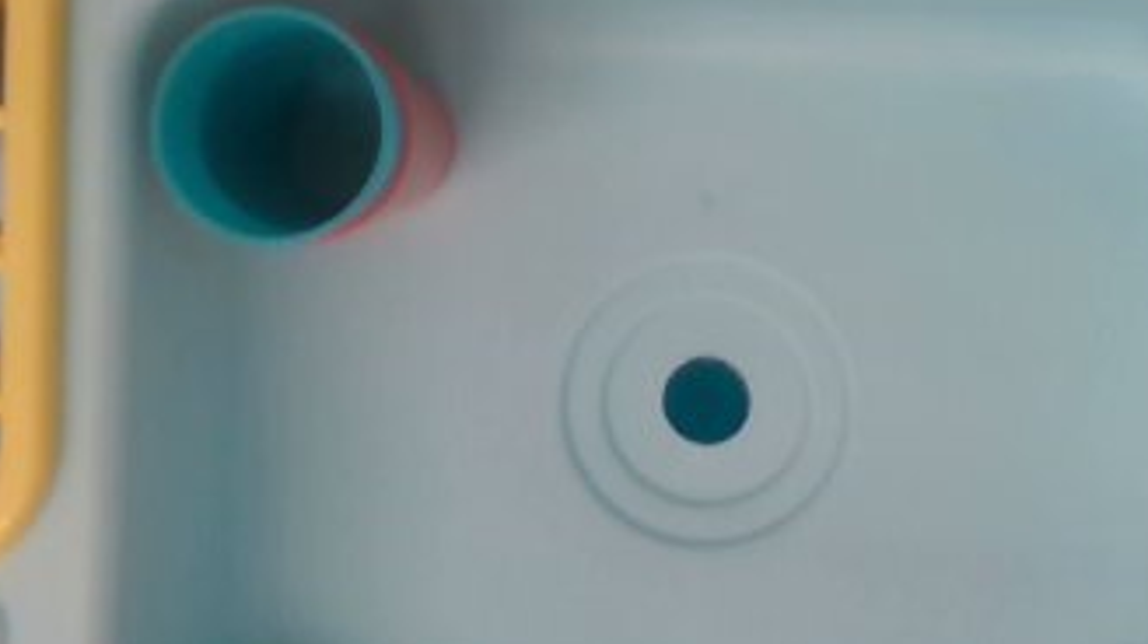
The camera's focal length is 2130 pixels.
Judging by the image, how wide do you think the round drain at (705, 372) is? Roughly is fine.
6 cm
